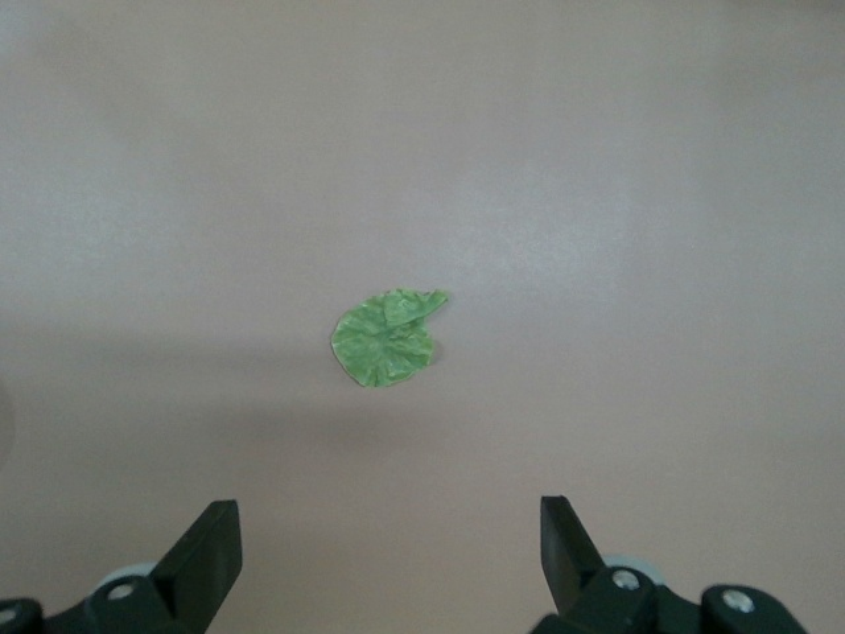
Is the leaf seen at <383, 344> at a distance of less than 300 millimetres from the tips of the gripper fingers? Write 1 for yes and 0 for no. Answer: 0
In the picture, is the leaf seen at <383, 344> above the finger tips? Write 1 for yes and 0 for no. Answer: 1
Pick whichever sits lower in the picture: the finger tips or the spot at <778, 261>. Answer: the finger tips
